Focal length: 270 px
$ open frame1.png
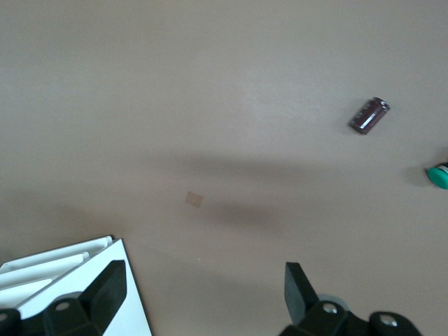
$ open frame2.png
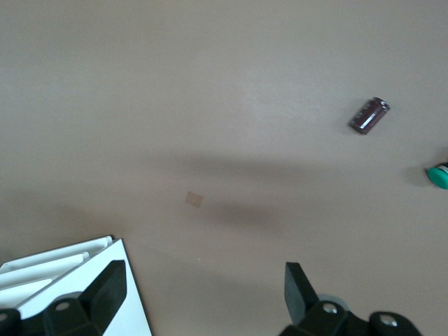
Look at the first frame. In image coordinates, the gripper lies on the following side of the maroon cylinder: left.
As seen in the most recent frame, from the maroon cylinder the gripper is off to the left.
